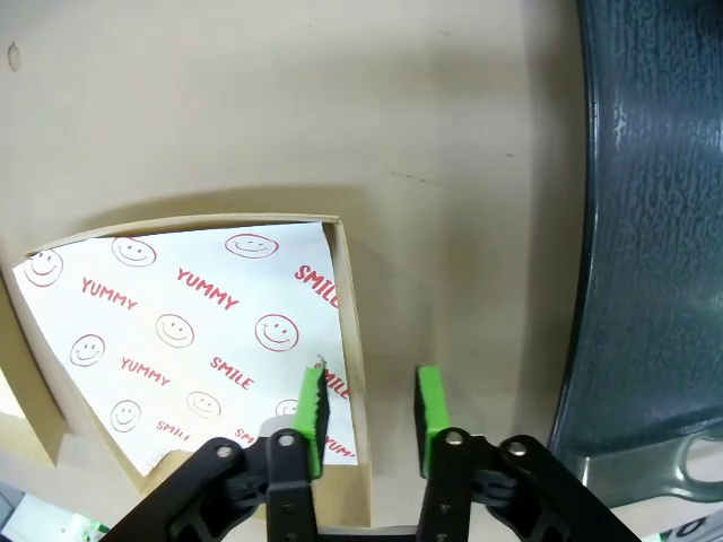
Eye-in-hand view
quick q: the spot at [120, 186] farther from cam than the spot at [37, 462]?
nope

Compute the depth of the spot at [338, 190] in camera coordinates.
~13.3 centimeters

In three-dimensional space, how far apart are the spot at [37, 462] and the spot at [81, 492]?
~7.7 centimeters

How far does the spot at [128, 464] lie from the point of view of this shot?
~17.3 centimeters

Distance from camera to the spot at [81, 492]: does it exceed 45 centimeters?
nope

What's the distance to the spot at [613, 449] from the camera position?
~16.9 centimeters

